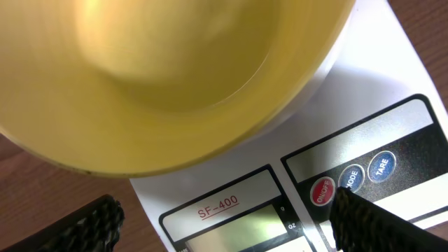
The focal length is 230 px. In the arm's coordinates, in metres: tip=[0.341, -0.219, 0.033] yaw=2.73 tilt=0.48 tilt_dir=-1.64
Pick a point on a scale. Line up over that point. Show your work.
Scale: pixel (245, 202)
Going straight down, the gripper lands at: (231, 192)
Error right in the picture ≈ 0.007 m
Error up in the picture ≈ -0.006 m
Picture right, in the arm's axes = (cos(yaw), sin(yaw)) = (cos(2.73), sin(2.73)) = (-0.916, 0.400)
Picture up, in the arm's axes = (-sin(yaw), cos(yaw)) = (-0.400, -0.916)
Move = error right × picture right + error up × picture up = 0.007 × (-0.916, 0.400) + (-0.006) × (-0.400, -0.916) = (-0.004, 0.008) m
Target = tip + move = (0.341, -0.219) + (-0.004, 0.008) = (0.337, -0.211) m
Length of the move = √((-0.004)² + 0.008²) = 0.009 m
Lined up already (within 0.02 m)? 0.009 < 0.02, so yes
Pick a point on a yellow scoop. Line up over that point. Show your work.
Yellow scoop: pixel (145, 80)
Going straight down, the gripper lands at: (231, 192)
Error right in the picture ≈ -0.035 m
Error up in the picture ≈ 0.053 m
Picture right, in the arm's axes = (cos(yaw), sin(yaw)) = (cos(2.73), sin(2.73)) = (-0.916, 0.400)
Picture up, in the arm's axes = (-sin(yaw), cos(yaw)) = (-0.400, -0.916)
Move = error right × picture right + error up × picture up = -0.035 × (-0.916, 0.400) + 0.053 × (-0.400, -0.916) = (0.011, -0.063) m
Target = tip + move = (0.341, -0.219) + (0.011, -0.063) = (0.352, -0.282) m
Length of the move = √(0.011² + (-0.063)²) = 0.064 m
Lined up already (within 0.02 m)? 0.064 ≥ 0.02, so no
